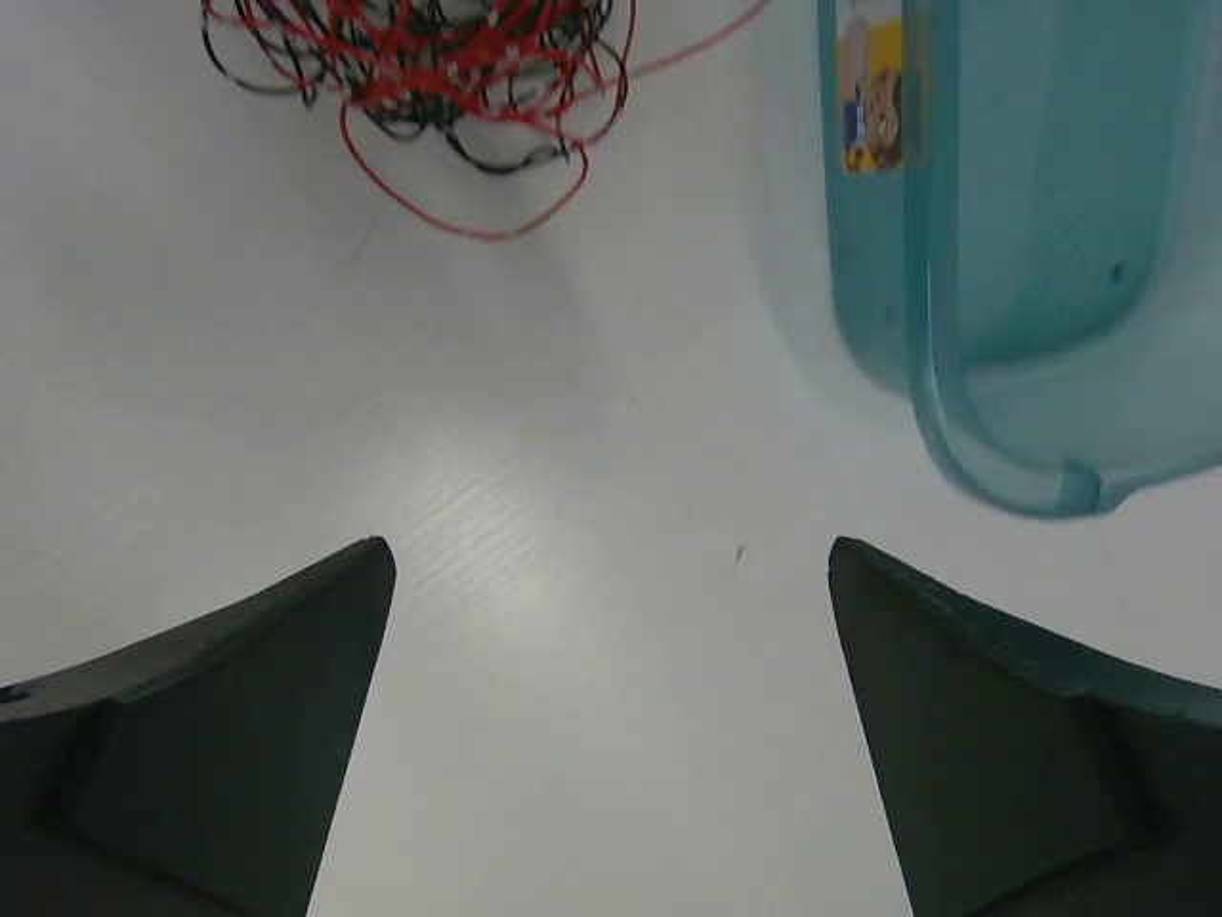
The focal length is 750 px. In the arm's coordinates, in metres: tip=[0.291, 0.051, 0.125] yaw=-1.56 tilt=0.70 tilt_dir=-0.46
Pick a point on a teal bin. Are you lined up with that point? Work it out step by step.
Teal bin: at (1028, 266)
Where the gripper would land if lowered vertically: (454, 430)
Gap right in the image ≈ 0.257 m
Gap up in the image ≈ 0.057 m
Image right, in the arm's axes = (cos(yaw), sin(yaw)) = (cos(-1.56), sin(-1.56)) = (0.011, -1.000)
Image up, in the arm's axes = (-sin(yaw), cos(yaw)) = (1.000, 0.011)
Move = gap right · image right + gap up · image up = 0.257 · (0.011, -1.000) + 0.057 · (1.000, 0.011) = (0.060, -0.256) m
Goal = tip + move = (0.291, 0.051) + (0.060, -0.256) = (0.351, -0.205) m
Length of the move = √(0.060² + (-0.256)²) = 0.263 m
Lined up (within 0.02 m)? 0.263 ≥ 0.02, so no
